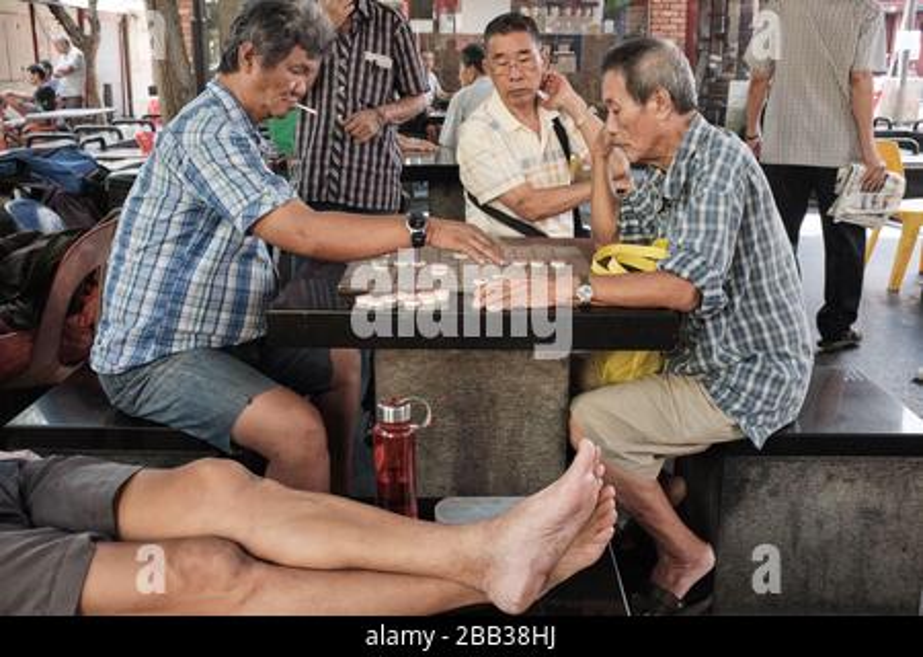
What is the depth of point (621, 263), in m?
2.336
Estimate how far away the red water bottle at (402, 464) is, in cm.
194.6
